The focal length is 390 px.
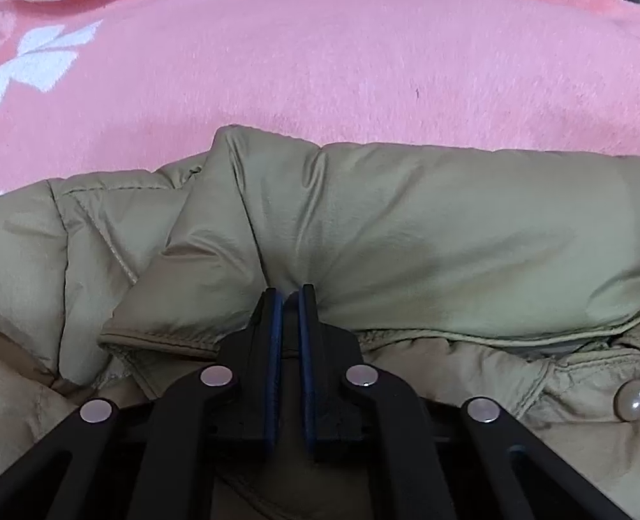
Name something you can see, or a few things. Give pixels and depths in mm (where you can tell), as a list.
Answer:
- pink blanket (321, 59): 166 mm
- pearl button (634, 402)
- khaki padded jacket (449, 231): 107 mm

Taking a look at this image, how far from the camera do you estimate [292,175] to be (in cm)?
12.2

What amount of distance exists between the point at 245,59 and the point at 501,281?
0.152 m

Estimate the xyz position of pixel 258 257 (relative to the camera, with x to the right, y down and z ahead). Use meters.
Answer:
(-0.018, -0.001, 0.116)

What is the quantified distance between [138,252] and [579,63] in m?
0.223

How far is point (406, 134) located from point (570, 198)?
6.9 cm

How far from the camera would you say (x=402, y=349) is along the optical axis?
0.344 feet

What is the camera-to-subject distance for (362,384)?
0.077m

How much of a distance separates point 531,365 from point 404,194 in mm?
65

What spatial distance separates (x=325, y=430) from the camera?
6.9 cm

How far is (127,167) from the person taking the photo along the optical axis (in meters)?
0.149

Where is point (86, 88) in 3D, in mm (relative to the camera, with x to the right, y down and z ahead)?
(-127, -90, 170)

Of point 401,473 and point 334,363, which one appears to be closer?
point 401,473

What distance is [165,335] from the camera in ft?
0.319

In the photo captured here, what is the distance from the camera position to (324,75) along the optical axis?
0.529 feet

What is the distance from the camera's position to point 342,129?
0.149m

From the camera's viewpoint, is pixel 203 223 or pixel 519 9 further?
pixel 519 9

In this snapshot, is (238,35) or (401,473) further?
(238,35)
